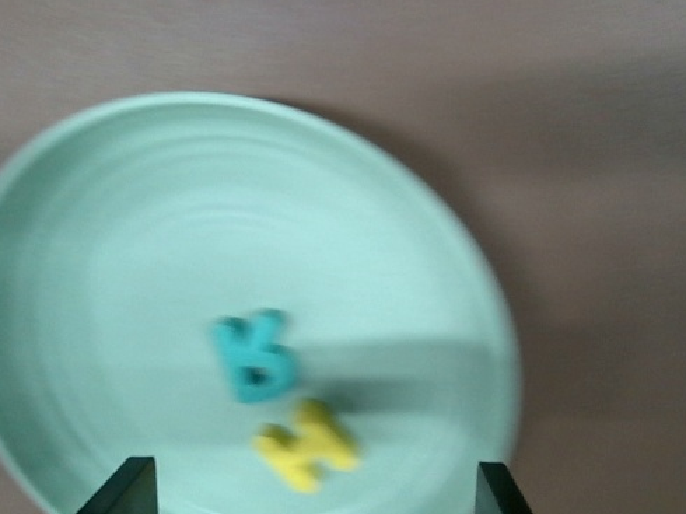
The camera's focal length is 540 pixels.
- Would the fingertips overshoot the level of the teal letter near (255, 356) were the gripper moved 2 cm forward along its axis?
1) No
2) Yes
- 1
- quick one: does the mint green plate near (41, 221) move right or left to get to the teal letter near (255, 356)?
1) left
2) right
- 2
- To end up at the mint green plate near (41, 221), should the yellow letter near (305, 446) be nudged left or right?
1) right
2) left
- 2
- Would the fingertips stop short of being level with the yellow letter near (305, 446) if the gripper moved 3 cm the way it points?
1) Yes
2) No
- 1
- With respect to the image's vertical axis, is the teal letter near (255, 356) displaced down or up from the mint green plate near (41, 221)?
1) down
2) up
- 1
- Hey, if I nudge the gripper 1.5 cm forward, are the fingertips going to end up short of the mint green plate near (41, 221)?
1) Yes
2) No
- 1
